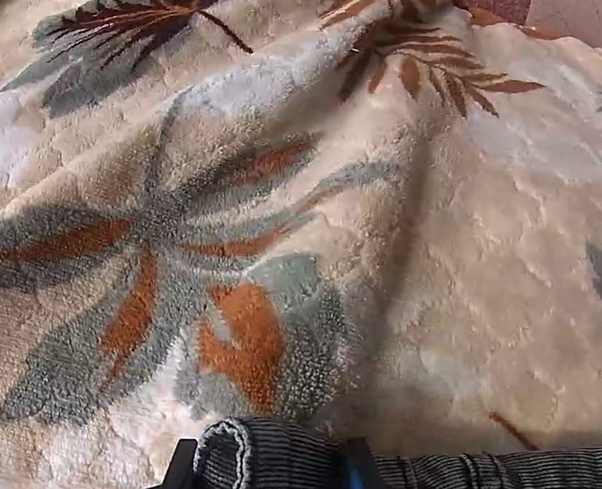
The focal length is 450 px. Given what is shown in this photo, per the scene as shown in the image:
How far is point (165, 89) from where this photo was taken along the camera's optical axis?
0.625 ft

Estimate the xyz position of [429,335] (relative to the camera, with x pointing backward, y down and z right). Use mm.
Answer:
(-142, 29, 42)

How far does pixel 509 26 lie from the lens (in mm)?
268

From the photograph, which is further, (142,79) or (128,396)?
(142,79)

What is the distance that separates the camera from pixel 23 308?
0.447 ft

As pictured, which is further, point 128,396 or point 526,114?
point 526,114

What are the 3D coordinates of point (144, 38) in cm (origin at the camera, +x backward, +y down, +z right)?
(-21.3, -11.4, -7.9)

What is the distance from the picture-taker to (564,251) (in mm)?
166

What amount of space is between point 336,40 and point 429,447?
0.589 ft

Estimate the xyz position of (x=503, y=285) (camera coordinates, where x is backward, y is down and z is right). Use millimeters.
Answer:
(-156, 12, 76)

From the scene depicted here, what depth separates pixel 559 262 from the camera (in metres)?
0.163

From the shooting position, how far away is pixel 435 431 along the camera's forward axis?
0.125m

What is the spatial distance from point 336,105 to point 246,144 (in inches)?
1.73

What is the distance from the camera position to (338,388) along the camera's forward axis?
12.0 cm

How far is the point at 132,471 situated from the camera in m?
0.110

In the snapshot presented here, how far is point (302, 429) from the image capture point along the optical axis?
0.336 feet

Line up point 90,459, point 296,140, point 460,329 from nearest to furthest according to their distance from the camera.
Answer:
point 90,459 < point 460,329 < point 296,140

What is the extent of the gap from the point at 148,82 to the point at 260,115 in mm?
61

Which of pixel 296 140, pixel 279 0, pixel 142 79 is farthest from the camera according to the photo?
pixel 279 0

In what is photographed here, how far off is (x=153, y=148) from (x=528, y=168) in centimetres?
16.4

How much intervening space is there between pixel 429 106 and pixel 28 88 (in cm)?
20.6

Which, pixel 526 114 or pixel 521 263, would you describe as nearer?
pixel 521 263

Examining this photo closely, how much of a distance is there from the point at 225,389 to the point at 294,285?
0.124 ft
